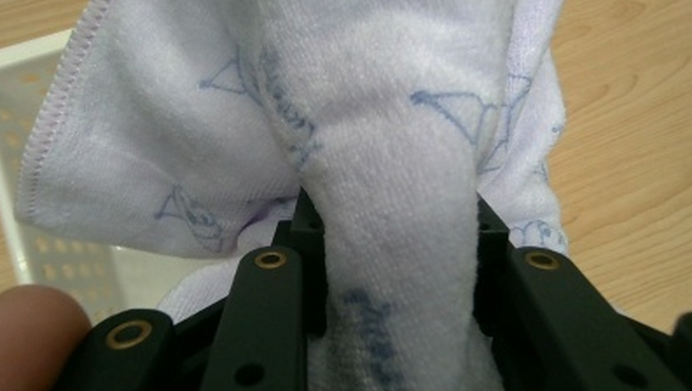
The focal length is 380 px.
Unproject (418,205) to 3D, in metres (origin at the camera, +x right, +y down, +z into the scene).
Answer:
(0.012, 0.002, 0.064)

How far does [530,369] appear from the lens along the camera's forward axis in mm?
66

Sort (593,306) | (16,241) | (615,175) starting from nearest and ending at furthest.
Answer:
(593,306) → (16,241) → (615,175)

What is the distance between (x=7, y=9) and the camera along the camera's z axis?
28.1 cm

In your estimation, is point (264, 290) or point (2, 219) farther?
point (2, 219)

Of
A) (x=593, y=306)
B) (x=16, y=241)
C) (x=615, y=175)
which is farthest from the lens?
(x=615, y=175)

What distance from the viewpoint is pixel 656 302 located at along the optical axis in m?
0.310

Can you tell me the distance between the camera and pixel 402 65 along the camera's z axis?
6.6cm

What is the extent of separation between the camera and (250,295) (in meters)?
0.064

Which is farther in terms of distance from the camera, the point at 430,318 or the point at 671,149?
the point at 671,149

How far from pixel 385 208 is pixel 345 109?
0.063 feet

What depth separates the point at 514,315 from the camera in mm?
73

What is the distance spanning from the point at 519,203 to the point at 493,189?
10 mm

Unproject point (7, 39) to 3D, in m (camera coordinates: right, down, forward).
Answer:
(-0.250, -0.116, 0.278)

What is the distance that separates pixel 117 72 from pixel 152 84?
0.45 inches

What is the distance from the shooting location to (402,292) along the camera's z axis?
2.57 inches

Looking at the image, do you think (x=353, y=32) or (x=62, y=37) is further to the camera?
(x=62, y=37)

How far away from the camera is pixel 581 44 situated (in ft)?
1.131

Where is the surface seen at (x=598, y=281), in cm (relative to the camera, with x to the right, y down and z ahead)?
(20.5, 7.0, 30.7)

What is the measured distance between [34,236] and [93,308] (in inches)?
2.15

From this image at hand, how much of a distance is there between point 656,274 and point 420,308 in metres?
0.354

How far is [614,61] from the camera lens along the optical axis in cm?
34.6

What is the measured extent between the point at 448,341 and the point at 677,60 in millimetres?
441
